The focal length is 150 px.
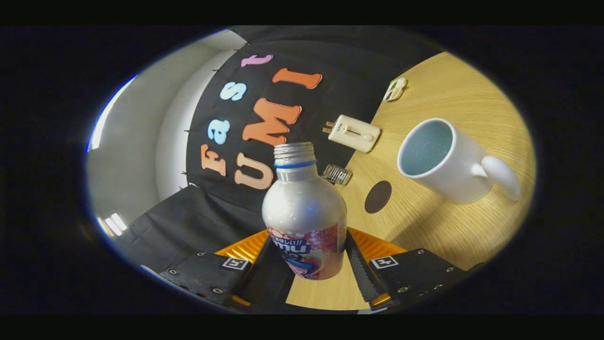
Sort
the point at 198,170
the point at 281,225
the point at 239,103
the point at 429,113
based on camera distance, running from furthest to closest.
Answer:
1. the point at 198,170
2. the point at 239,103
3. the point at 429,113
4. the point at 281,225

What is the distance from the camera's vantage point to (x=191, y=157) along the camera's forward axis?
3.681 ft

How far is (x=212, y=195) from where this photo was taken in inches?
51.56

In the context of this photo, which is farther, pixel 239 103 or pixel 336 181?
pixel 239 103

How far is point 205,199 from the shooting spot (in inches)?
49.42

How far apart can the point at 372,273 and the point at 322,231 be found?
4.7 cm

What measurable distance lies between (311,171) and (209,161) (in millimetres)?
1307

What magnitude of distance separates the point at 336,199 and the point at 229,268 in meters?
0.088

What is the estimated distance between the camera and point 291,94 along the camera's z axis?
30.54 inches

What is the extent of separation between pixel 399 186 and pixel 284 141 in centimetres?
78.8

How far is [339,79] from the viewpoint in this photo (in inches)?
26.83

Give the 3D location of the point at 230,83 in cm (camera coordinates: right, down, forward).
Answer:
(-52.2, -72.6, 77.3)

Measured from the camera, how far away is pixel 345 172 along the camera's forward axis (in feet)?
2.067

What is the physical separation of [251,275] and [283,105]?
930mm

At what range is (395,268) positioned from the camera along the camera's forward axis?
2.37 inches

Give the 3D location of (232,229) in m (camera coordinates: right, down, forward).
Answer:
(-0.625, 0.512, 1.126)

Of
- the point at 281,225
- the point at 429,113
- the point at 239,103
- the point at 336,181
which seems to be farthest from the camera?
the point at 239,103

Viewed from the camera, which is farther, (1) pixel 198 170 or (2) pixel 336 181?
(1) pixel 198 170

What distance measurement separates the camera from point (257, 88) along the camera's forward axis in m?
0.776

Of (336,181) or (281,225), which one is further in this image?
(336,181)

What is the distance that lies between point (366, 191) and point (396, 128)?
226 mm

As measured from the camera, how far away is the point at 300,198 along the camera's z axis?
9.9 centimetres

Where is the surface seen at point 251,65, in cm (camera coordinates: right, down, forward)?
(-35.4, -82.1, 69.8)
